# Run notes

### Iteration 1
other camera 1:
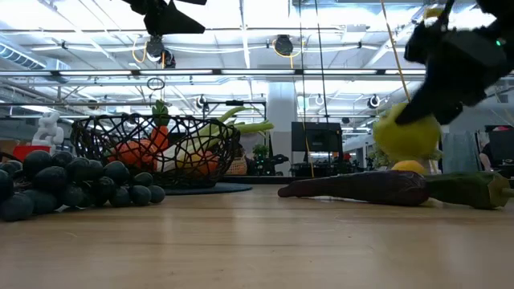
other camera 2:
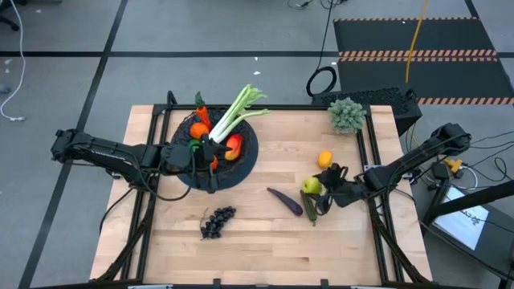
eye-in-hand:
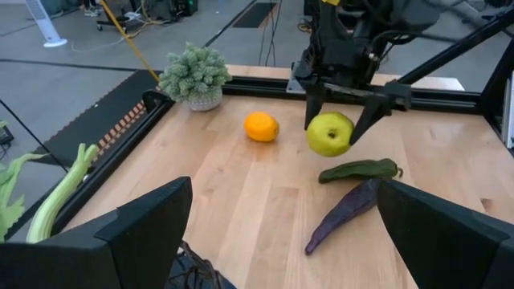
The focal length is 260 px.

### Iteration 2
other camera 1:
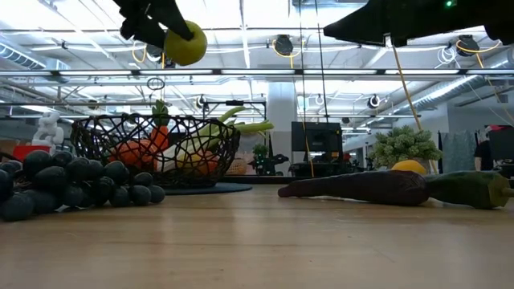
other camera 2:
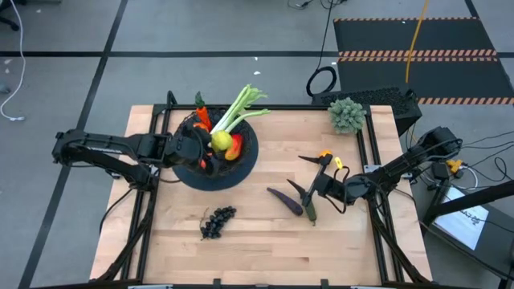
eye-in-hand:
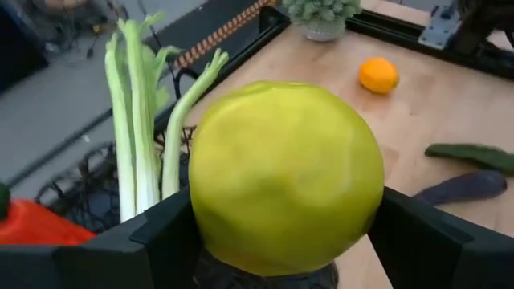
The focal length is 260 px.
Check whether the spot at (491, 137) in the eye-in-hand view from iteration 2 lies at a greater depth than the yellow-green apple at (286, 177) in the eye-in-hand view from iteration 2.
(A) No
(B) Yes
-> (B) Yes
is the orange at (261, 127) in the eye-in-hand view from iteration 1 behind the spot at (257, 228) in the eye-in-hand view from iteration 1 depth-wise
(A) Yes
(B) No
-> (A) Yes
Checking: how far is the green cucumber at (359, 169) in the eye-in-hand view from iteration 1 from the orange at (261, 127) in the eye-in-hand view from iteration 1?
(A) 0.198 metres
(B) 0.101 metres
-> (A) 0.198 metres
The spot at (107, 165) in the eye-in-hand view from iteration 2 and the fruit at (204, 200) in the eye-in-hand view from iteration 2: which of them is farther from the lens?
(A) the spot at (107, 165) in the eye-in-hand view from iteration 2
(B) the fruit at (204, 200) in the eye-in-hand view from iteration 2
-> (A) the spot at (107, 165) in the eye-in-hand view from iteration 2
